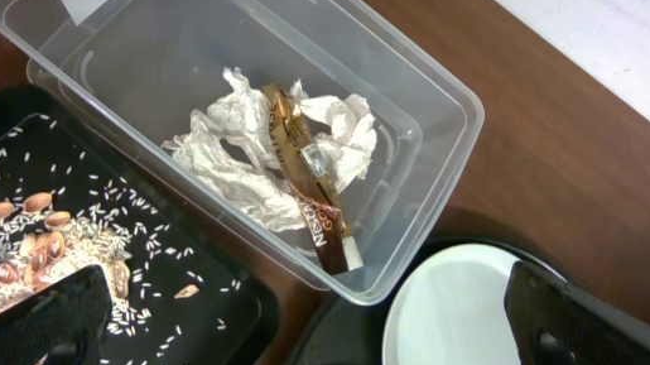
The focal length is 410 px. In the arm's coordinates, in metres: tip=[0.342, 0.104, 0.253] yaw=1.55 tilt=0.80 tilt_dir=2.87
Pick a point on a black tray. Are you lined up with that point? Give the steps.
Black tray: at (20, 121)
Where the gripper would land, going straight down: (231, 275)
Offset right in the image ≈ -0.175 m
Offset up in the image ≈ 0.116 m
Image right, in the arm's axes = (cos(yaw), sin(yaw)) = (cos(1.55), sin(1.55)) = (0.021, 1.000)
Image up, in the arm's axes = (-sin(yaw), cos(yaw)) = (-1.000, 0.021)
Move = offset right × image right + offset up × image up = -0.175 × (0.021, 1.000) + 0.116 × (-1.000, 0.021) = (-0.120, -0.173) m
Goal = tip + move = (0.342, 0.104) + (-0.120, -0.173) = (0.222, -0.069) m
Length of the move = √((-0.120)² + (-0.173)²) = 0.211 m
Lined up (within 0.02 m)? 0.211 ≥ 0.02, so no
